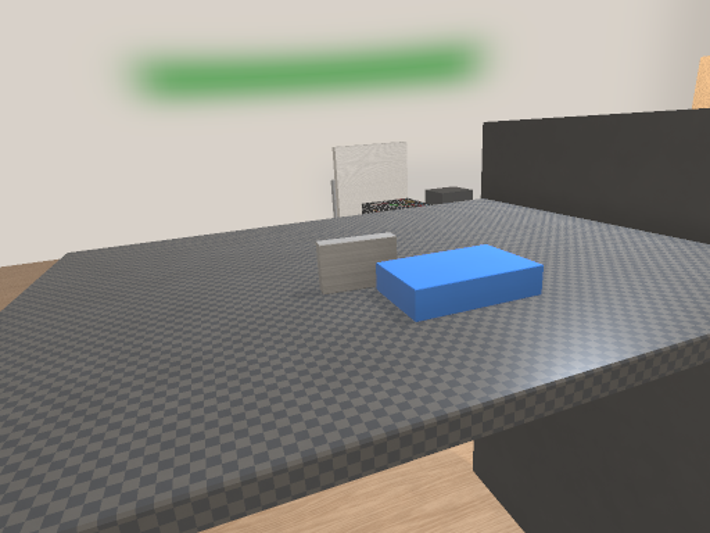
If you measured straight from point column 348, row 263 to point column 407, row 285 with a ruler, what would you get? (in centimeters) 10.3
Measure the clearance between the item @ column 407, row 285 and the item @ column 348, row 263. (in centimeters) 0.8
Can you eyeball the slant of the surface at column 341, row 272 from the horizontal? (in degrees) 90
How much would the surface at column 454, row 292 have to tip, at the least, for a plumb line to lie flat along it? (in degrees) 0
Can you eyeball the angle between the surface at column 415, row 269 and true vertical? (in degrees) 90
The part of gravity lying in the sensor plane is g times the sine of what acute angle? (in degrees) 72
